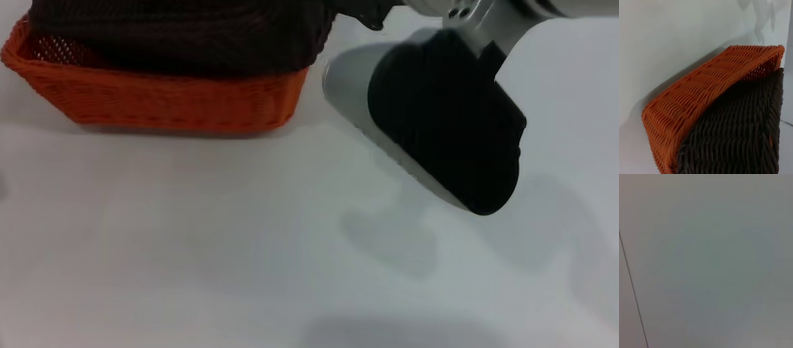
(1) Please report the distance between the lens and the spot at x=791, y=136.
Solution: 57.4 centimetres or so.
(2) Please report the distance between the lens and the spot at x=680, y=49.
Solution: 37.5 centimetres or so.
(3) Please report the distance between the lens and the spot at x=623, y=5.
Solution: 28.7 centimetres or so.
(4) Please report the distance between the lens and the spot at x=641, y=58.
Solution: 32.6 centimetres or so.
(5) Please report the distance between the lens and the spot at x=639, y=36.
Solution: 31.5 centimetres or so.
(6) Please report the distance between the lens and the spot at x=682, y=26.
Solution: 36.7 centimetres or so.
(7) How far off is the spot at x=724, y=13 from whoever took this picture?
Solution: 43.2 centimetres, roughly.
